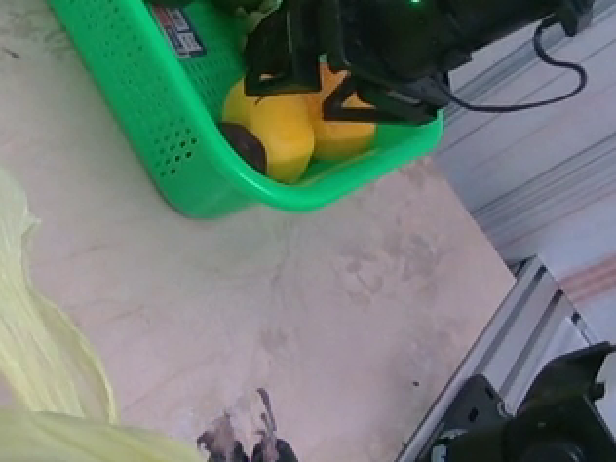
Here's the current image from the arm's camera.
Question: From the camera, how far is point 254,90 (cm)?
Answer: approximately 50.1 centimeters

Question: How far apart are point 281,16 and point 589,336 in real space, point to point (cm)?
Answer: approximately 51.3 centimeters

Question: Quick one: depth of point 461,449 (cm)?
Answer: approximately 54.1 centimeters

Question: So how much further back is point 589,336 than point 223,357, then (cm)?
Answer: approximately 33.1 centimeters

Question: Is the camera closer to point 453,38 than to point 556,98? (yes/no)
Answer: yes

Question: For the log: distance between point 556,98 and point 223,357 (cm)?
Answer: approximately 44.0 centimeters

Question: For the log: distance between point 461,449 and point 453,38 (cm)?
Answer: approximately 28.4 centimeters

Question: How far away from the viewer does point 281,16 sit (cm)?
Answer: approximately 47.8 centimeters

